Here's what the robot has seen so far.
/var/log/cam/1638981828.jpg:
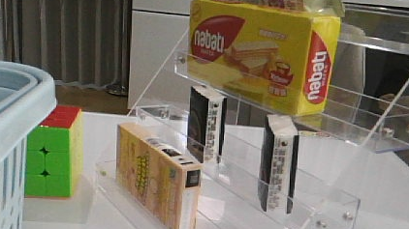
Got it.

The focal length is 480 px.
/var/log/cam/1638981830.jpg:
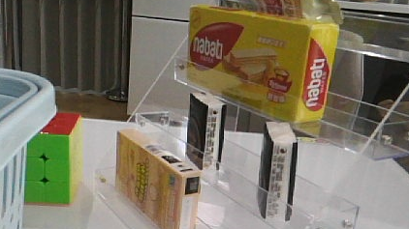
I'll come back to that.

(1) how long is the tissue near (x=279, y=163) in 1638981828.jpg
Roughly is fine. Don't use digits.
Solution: eight centimetres
